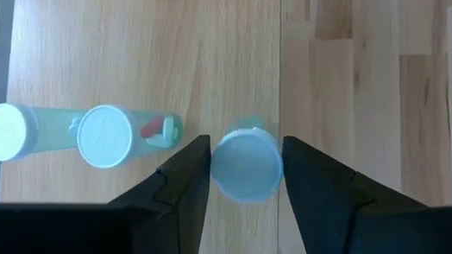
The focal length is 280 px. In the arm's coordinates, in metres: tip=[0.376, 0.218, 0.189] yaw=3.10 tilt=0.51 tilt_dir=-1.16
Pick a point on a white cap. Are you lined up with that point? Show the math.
White cap: at (9, 131)
Where the gripper would land: (252, 149)
Gap right in the image ≈ -0.110 m
Gap up in the image ≈ 0.007 m
Image right, in the arm's axes = (cos(yaw), sin(yaw)) = (cos(3.10), sin(3.10)) = (-0.999, 0.042)
Image up, in the arm's axes = (-sin(yaw), cos(yaw)) = (-0.042, -0.999)
Move = gap right × image right + gap up × image up = -0.110 × (-0.999, 0.042) + 0.007 × (-0.042, -0.999) = (0.110, -0.012) m
Target = tip + move = (0.376, 0.218) + (0.110, -0.012) = (0.486, 0.206) m
Length of the move = √(0.110² + (-0.012)²) = 0.111 m
Lined up (within 0.02 m)? 0.111 ≥ 0.02, so no
